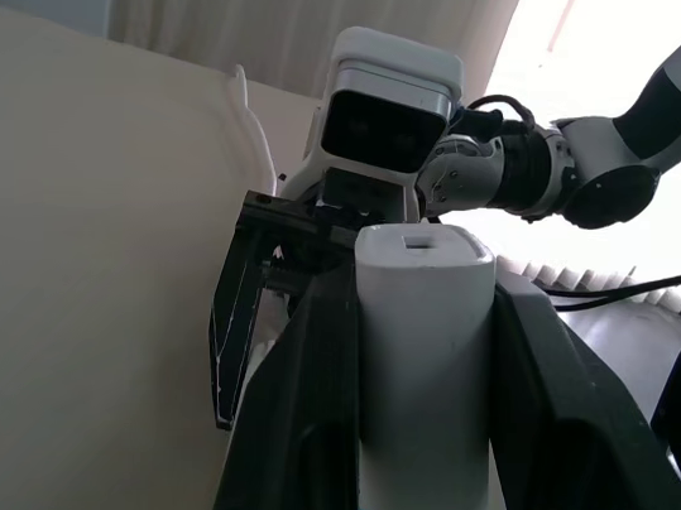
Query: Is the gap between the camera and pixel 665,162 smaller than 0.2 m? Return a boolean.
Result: False
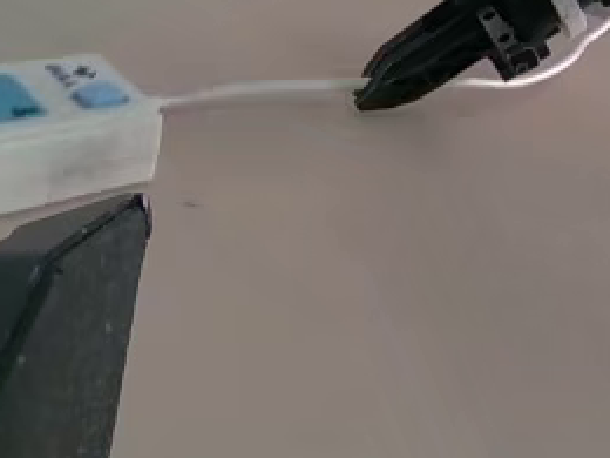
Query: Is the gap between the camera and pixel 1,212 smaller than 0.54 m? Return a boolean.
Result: True
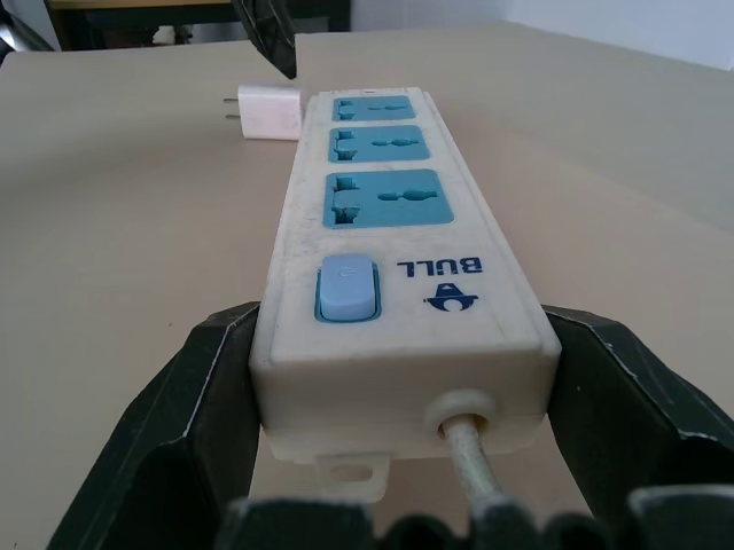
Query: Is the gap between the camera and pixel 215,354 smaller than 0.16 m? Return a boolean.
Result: True
